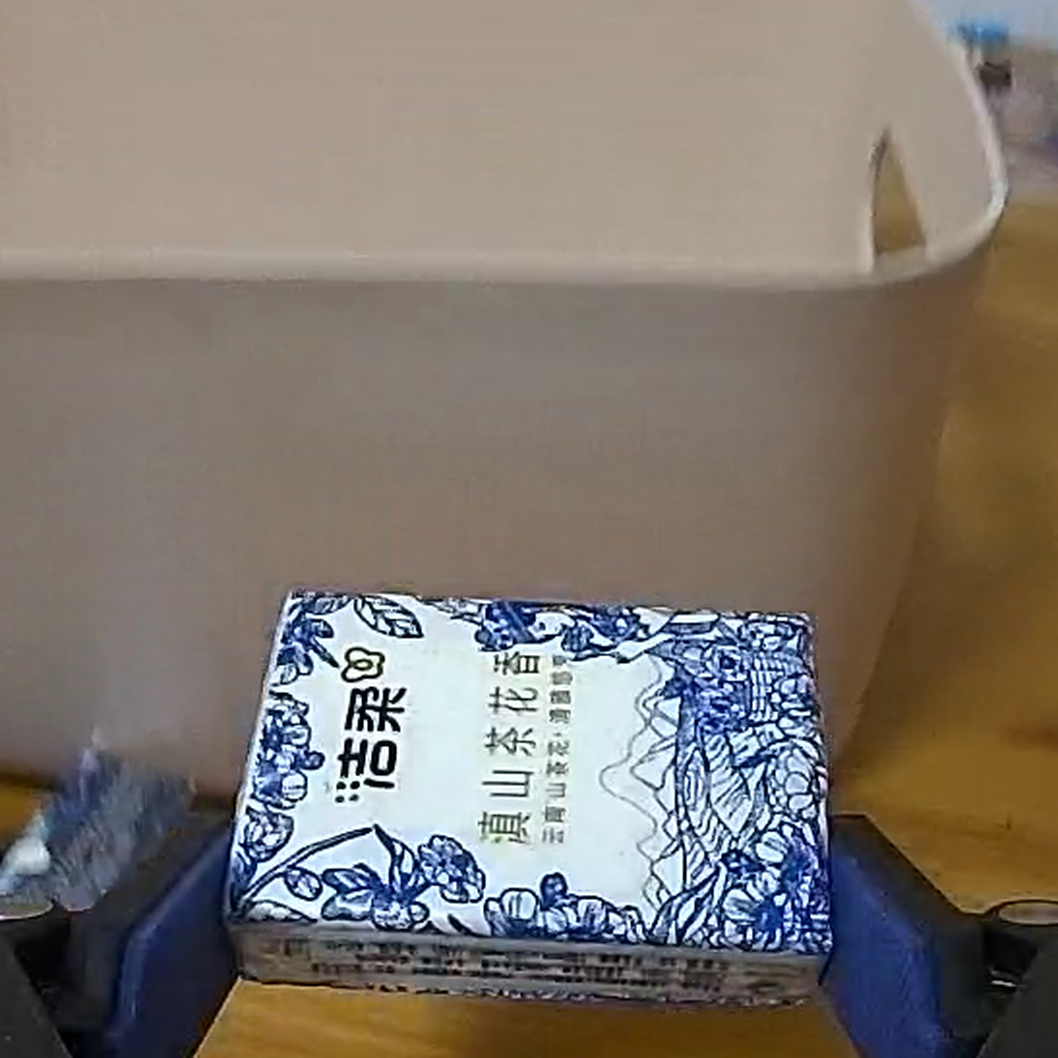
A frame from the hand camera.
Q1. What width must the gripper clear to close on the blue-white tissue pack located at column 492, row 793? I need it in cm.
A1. 5.5 cm.

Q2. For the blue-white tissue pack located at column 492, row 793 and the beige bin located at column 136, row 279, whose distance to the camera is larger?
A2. The beige bin.

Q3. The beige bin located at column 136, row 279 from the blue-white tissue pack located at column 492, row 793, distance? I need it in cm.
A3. 8.6 cm.

